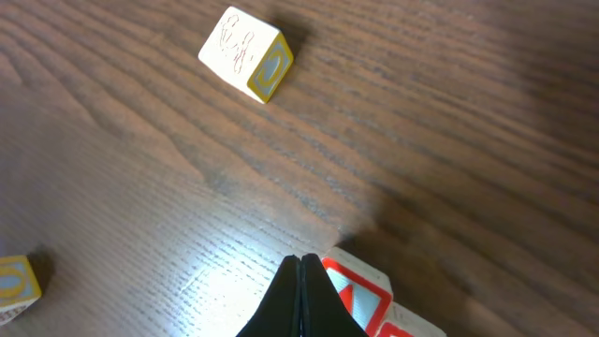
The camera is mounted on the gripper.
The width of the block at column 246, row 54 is 4.0 cm.
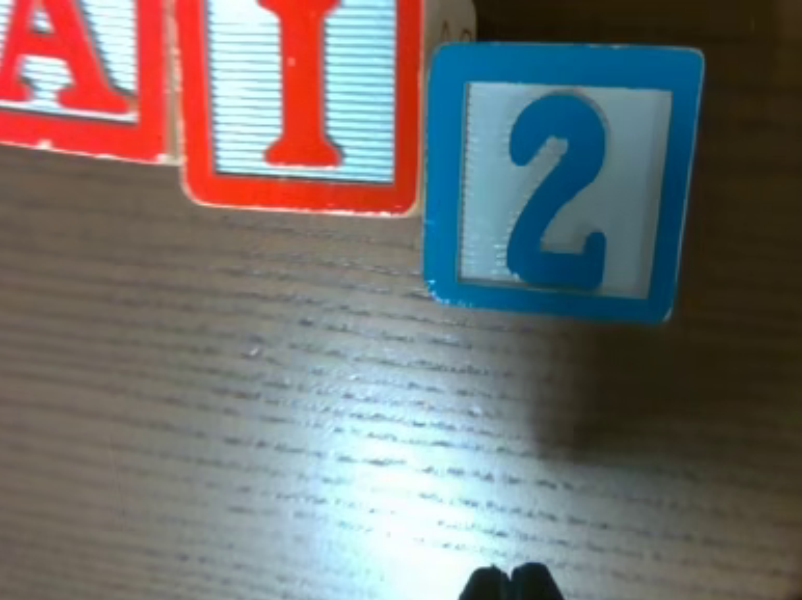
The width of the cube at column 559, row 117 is 2.9 cm.
